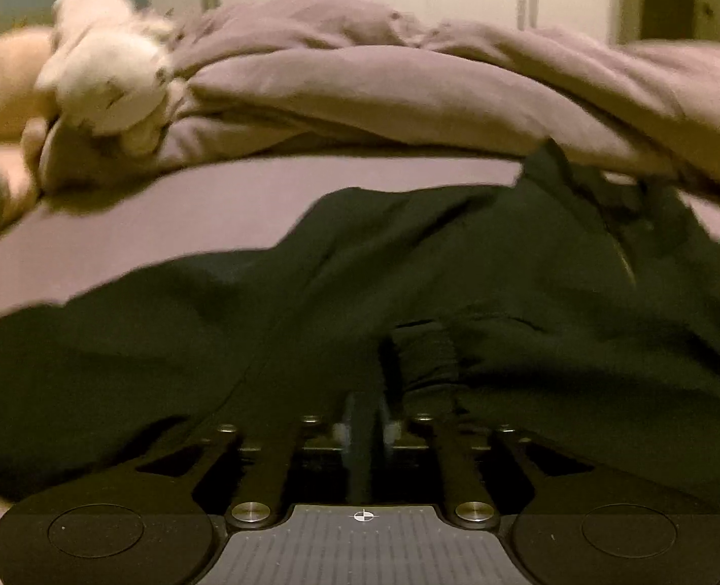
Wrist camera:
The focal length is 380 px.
[INFO] depth separation the mauve bed at (157, 218) to the spot at pixel (308, 140): 8.8 centimeters
[INFO] sensor-to-spot at pixel (540, 358) distance: 14.1 centimeters
[INFO] distance from camera to the spot at pixel (436, 180): 35.6 centimeters
[INFO] depth of the spot at pixel (418, 304): 17.7 centimeters
